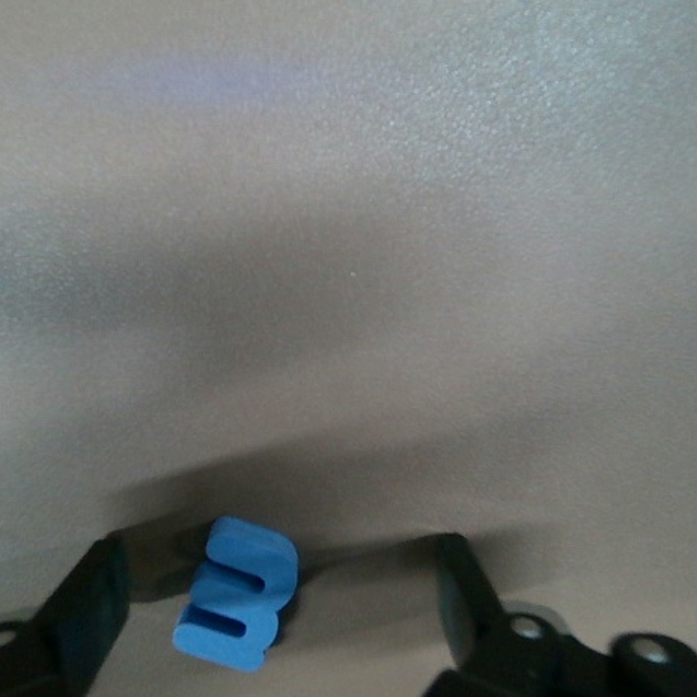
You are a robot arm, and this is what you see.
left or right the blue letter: left
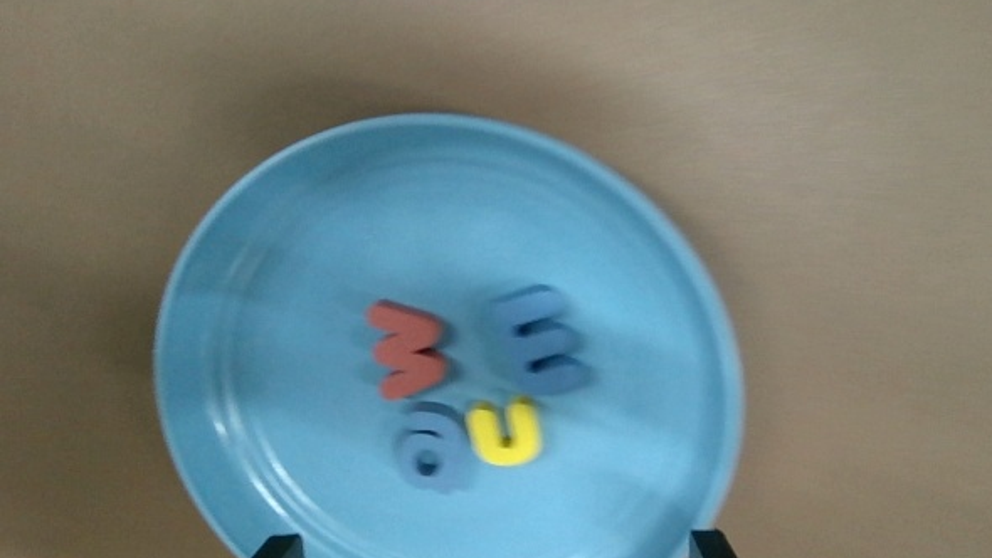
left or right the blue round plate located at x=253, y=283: left
